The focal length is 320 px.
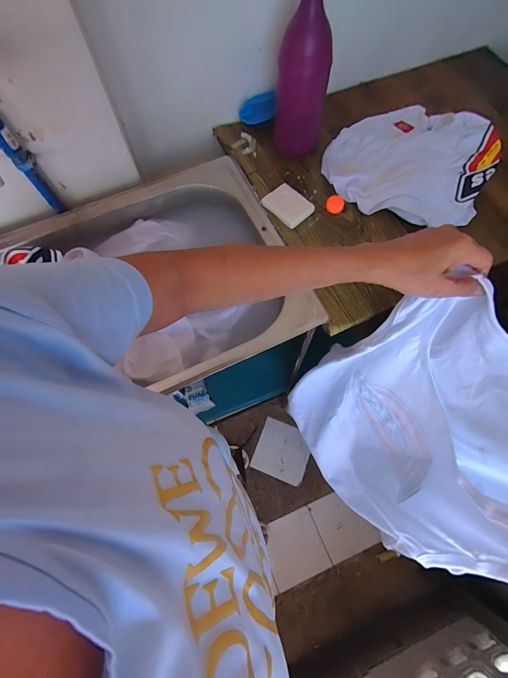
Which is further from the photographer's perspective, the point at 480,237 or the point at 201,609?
the point at 480,237

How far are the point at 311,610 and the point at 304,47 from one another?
1419 mm

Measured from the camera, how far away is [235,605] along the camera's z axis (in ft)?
0.63

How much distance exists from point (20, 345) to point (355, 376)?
1.760 ft

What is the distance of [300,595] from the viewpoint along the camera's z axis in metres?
1.06

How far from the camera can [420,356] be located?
0.45m

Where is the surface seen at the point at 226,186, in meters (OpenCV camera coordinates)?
(-0.053, -0.293, 0.614)

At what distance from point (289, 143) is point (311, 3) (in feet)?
0.64

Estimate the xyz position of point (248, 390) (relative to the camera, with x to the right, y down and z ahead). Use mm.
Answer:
(-19, 160, 993)

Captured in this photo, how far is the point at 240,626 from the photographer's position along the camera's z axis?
0.19 m

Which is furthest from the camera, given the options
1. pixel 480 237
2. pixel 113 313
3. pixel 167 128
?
pixel 167 128

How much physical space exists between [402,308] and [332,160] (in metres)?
0.36

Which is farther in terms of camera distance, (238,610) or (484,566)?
(484,566)

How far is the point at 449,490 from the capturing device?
0.46m

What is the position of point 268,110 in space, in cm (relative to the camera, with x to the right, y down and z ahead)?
(2.9, -46.3, 64.5)

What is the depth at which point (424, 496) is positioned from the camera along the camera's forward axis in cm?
49.9

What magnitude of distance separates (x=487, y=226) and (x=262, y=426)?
953 millimetres

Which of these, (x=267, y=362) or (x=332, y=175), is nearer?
(x=332, y=175)

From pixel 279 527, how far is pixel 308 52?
50.20 inches

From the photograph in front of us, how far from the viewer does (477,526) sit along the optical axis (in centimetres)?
37.6

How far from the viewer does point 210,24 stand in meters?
0.43

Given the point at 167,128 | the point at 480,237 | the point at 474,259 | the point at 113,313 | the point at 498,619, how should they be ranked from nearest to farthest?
the point at 113,313 < the point at 474,259 < the point at 480,237 < the point at 167,128 < the point at 498,619

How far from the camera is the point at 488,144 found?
56.8 centimetres
